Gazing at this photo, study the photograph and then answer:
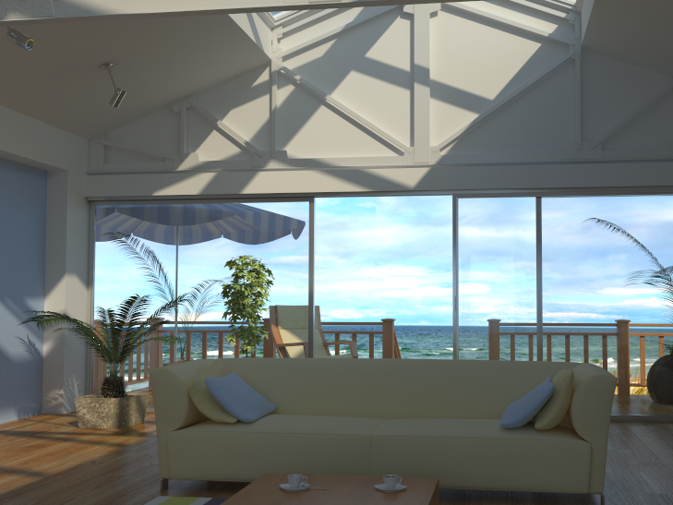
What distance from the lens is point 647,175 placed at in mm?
6847

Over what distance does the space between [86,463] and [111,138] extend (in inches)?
148

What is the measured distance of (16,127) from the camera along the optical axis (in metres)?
6.84

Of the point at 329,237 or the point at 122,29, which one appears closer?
the point at 122,29

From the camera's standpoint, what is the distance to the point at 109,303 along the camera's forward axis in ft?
25.9

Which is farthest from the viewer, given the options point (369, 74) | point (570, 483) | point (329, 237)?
point (329, 237)

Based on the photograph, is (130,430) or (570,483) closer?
(570,483)

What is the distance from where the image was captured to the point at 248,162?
25.0 ft

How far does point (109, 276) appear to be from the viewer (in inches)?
312

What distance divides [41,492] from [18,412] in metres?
3.04

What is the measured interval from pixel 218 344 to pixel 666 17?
4.69m

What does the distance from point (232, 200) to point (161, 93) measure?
1.15 m

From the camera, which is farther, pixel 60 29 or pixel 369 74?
pixel 369 74

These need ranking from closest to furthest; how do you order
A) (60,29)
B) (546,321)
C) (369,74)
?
(60,29) < (546,321) < (369,74)

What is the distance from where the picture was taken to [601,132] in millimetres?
7044

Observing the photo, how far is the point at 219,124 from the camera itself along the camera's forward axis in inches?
303

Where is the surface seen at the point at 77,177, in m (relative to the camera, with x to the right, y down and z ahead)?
(-2.40, -0.69, 7.77)

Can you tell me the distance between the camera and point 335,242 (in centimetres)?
1394

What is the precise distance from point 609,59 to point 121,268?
16.0 ft

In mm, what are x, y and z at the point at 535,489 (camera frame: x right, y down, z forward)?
(975, 1161, 3942)

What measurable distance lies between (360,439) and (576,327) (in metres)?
3.45

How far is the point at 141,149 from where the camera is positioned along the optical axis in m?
7.85

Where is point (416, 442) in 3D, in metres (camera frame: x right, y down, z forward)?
(0.40, 0.95, 4.07)
